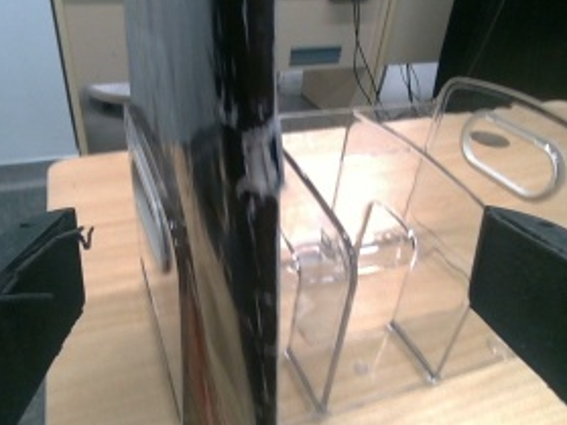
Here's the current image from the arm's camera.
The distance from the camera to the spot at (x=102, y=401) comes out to 25.3 cm.
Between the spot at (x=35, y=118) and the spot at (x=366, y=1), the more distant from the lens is the spot at (x=366, y=1).
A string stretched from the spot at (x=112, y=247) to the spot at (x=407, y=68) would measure 199.6 cm.
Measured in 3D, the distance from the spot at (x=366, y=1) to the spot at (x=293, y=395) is 170.4 cm.
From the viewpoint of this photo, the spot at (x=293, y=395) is 27.4 cm away.
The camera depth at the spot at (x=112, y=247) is 36.0 cm.
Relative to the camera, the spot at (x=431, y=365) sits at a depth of 30.4 cm.
